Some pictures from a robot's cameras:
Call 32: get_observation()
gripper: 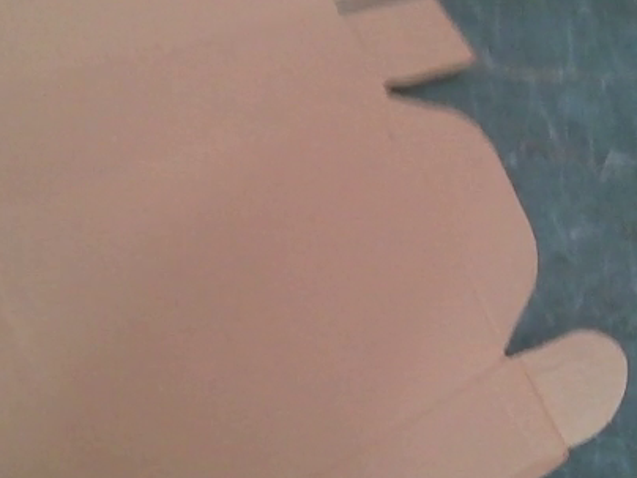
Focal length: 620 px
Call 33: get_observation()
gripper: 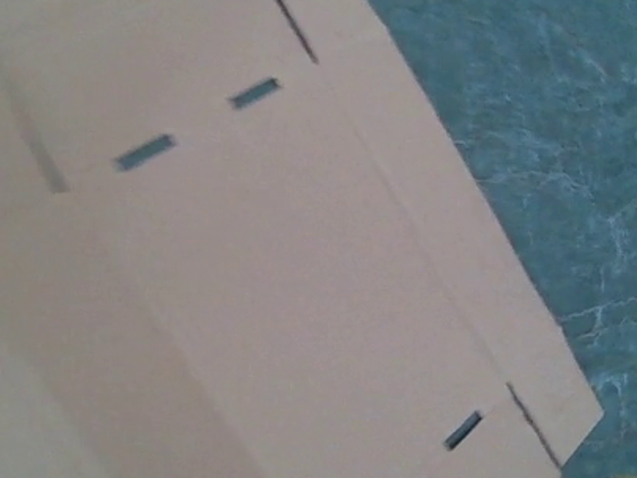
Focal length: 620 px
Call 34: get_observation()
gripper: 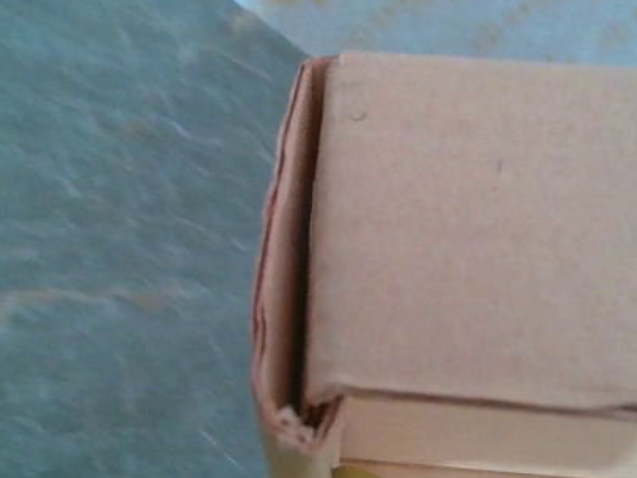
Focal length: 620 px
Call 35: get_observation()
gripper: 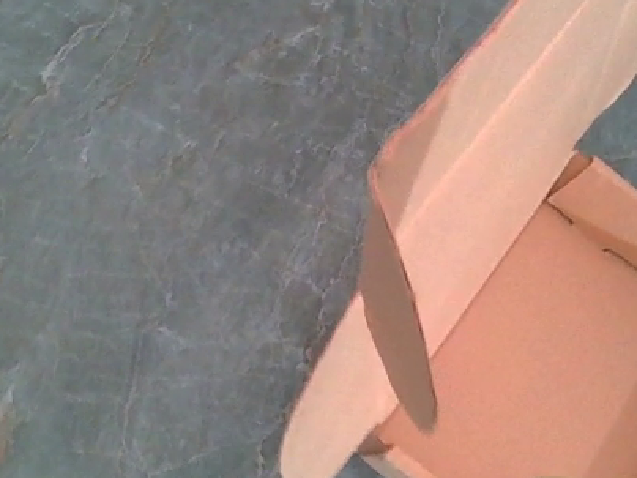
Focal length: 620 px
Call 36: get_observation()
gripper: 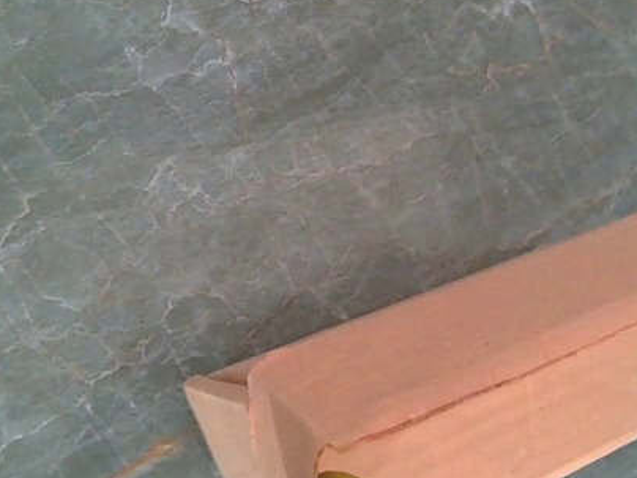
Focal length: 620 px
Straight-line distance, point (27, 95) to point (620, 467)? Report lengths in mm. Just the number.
272

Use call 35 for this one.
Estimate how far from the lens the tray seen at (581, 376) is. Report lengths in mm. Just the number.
263

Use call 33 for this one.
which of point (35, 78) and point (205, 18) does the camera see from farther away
point (205, 18)

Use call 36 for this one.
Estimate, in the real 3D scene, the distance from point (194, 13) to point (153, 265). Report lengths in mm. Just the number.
95

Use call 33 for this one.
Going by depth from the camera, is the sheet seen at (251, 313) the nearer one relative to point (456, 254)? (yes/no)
yes

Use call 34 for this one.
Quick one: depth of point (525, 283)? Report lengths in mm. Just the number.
52

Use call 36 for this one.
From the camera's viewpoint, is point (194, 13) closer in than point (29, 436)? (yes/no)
no

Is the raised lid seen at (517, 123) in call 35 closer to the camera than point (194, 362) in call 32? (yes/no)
yes

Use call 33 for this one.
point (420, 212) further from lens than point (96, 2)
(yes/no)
yes

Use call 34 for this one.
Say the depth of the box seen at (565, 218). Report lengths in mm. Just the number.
55

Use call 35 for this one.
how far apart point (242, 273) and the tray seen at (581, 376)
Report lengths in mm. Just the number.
151

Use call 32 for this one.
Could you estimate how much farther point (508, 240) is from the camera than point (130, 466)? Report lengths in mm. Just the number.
69

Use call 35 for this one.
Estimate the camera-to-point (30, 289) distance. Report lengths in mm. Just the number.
239

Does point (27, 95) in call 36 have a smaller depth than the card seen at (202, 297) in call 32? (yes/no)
no

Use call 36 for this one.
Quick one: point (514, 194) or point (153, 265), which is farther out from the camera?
point (514, 194)

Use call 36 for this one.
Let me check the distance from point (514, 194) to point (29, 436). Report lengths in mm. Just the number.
205

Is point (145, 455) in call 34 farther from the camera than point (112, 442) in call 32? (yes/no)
yes

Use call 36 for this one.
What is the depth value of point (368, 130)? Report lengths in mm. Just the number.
246

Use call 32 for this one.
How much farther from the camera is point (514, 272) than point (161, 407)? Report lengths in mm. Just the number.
59

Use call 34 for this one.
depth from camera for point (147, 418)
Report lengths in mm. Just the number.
222

